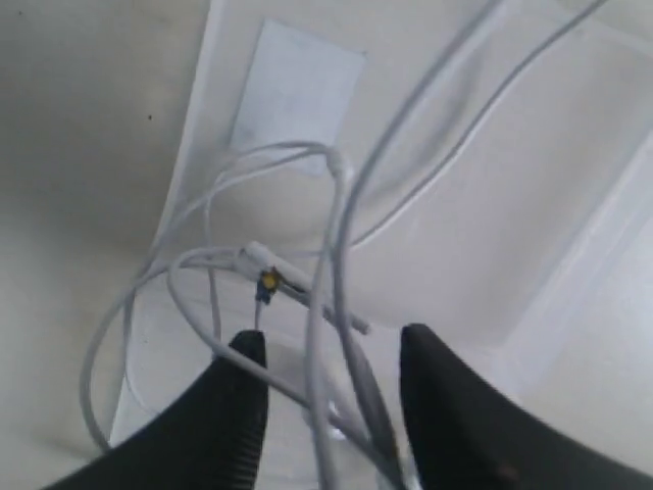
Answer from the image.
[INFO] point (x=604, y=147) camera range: 5.1 inches
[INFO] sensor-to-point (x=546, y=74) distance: 4.8 inches
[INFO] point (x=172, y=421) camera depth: 3.1 inches
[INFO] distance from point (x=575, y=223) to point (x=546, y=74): 1.7 inches
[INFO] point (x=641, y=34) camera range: 4.7 inches
